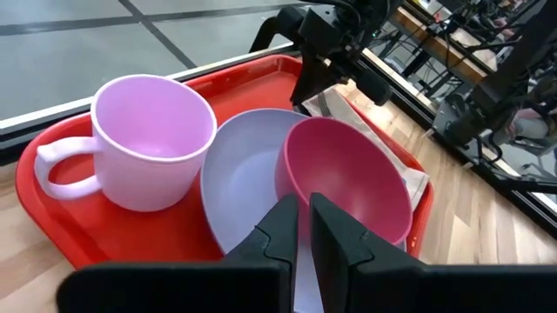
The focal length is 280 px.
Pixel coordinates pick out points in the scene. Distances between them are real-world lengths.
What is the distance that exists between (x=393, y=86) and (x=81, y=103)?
62.8 centimetres

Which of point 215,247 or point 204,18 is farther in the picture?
point 204,18

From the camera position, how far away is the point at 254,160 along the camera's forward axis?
13.67 inches

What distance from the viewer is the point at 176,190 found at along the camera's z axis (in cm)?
23.5

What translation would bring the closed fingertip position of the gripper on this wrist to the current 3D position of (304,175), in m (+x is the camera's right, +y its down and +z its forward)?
(0.018, -0.001, 0.217)

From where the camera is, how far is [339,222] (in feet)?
0.263

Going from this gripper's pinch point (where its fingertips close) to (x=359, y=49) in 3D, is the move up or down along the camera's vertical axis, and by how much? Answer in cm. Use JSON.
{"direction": "up", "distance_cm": 16.0}

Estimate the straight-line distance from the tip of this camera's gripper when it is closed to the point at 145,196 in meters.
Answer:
0.164

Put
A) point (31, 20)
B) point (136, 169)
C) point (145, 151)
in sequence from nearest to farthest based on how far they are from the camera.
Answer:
point (136, 169)
point (145, 151)
point (31, 20)

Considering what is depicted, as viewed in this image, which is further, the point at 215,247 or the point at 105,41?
the point at 105,41

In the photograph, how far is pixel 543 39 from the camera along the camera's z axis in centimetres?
44.8

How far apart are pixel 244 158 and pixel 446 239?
1.101 ft

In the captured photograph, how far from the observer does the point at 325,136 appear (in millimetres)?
326

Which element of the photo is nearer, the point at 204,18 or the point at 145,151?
the point at 145,151

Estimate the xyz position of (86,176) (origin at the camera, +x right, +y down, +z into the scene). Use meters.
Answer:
(-0.172, 0.016, 0.249)

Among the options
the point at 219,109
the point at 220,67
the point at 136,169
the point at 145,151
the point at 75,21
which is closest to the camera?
the point at 136,169

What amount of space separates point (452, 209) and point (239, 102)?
1.327ft

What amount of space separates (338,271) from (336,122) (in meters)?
0.264

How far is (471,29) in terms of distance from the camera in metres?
1.612

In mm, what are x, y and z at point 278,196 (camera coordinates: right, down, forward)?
(-1, 35, 271)

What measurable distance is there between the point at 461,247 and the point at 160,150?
0.456 meters

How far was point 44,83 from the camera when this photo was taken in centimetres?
123.8

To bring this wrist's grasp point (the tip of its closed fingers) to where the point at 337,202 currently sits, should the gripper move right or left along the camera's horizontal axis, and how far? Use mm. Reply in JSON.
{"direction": "right", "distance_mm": 58}

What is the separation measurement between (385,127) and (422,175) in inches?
5.36

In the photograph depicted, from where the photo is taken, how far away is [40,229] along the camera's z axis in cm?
21.4

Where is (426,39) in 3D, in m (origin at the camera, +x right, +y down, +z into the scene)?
(0.745, -0.610, 1.421)

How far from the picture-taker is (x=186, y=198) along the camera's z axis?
0.922 ft
